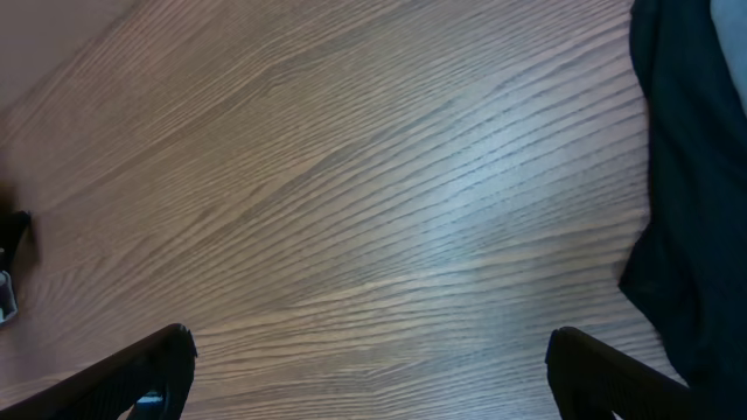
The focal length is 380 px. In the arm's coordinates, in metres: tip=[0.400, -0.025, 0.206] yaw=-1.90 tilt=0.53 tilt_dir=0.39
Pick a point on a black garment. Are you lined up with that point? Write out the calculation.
Black garment: pixel (683, 284)
Where the gripper would land: (470, 243)
Error right in the picture ≈ 0.131 m
Error up in the picture ≈ -0.015 m
Picture right, in the arm's axes = (cos(yaw), sin(yaw)) = (cos(-1.90), sin(-1.90)) = (-0.323, -0.946)
Picture up, in the arm's axes = (-sin(yaw), cos(yaw)) = (0.946, -0.323)
Move = error right · picture right + error up · picture up = 0.131 · (-0.323, -0.946) + (-0.015) · (0.946, -0.323) = (-0.057, -0.119) m
Goal = tip + move = (0.400, -0.025) + (-0.057, -0.119) = (0.343, -0.144) m
Length of the move = √((-0.057)² + (-0.119)²) = 0.132 m
Lined up (within 0.02 m)? 0.132 ≥ 0.02, so no
